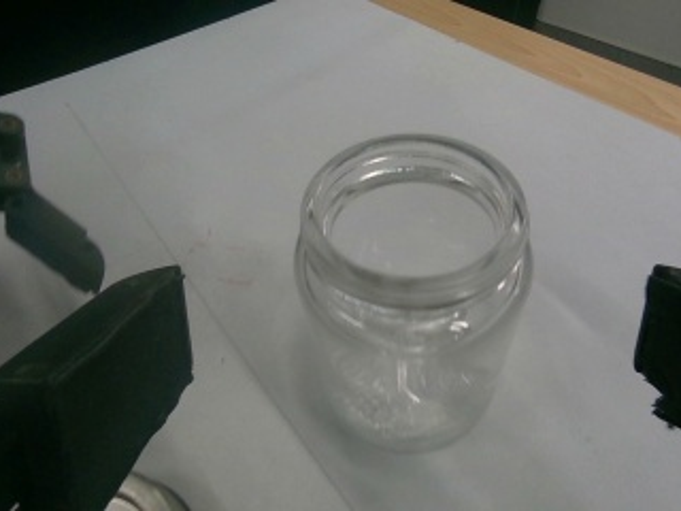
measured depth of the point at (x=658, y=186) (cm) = 26.4
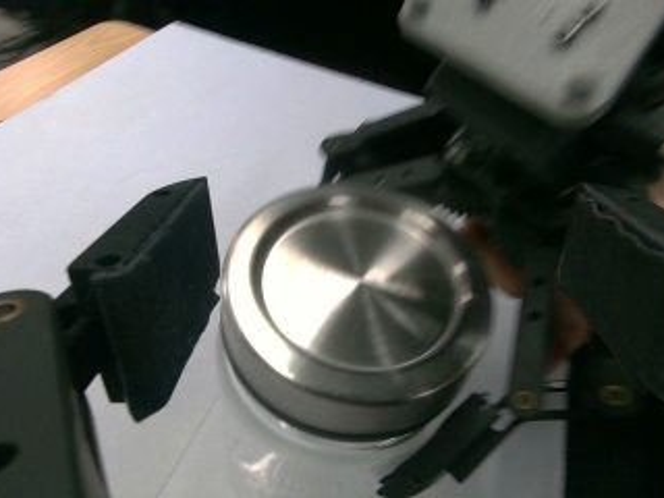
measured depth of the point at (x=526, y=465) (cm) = 24.7
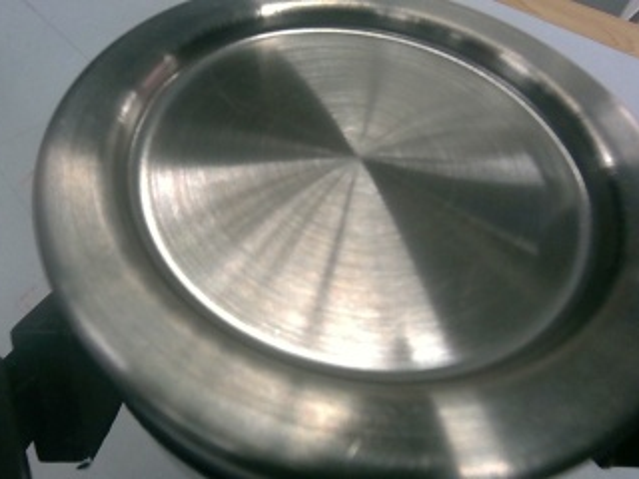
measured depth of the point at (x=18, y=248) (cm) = 20.5
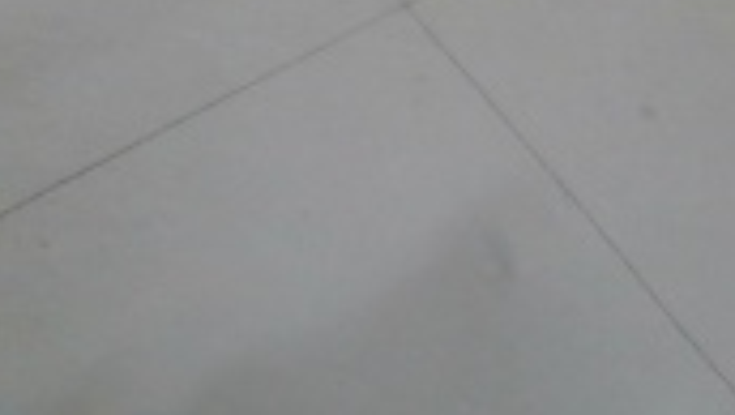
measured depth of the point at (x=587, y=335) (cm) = 14.7
